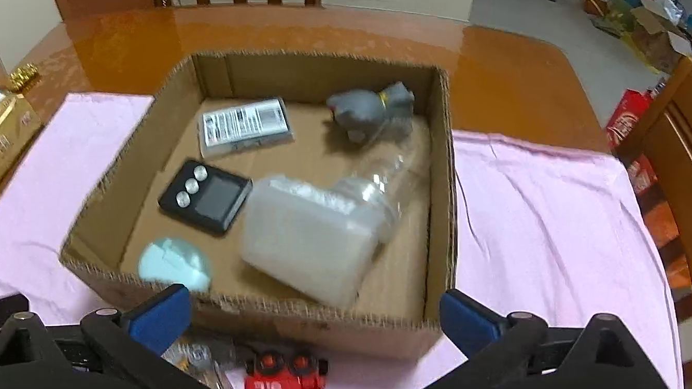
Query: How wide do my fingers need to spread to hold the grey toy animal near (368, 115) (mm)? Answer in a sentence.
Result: To grasp the grey toy animal near (368, 115), the gripper must open about 42 millimetres.
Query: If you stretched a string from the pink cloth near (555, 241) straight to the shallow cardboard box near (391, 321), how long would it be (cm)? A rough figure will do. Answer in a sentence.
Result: The actual distance between the pink cloth near (555, 241) and the shallow cardboard box near (391, 321) is close to 21 centimetres.
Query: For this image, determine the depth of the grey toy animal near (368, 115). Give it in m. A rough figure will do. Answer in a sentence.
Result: The grey toy animal near (368, 115) sits 0.32 metres from the camera.
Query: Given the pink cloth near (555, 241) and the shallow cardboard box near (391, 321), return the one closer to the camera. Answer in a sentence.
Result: Of the pink cloth near (555, 241) and the shallow cardboard box near (391, 321), the camera is closer to the shallow cardboard box.
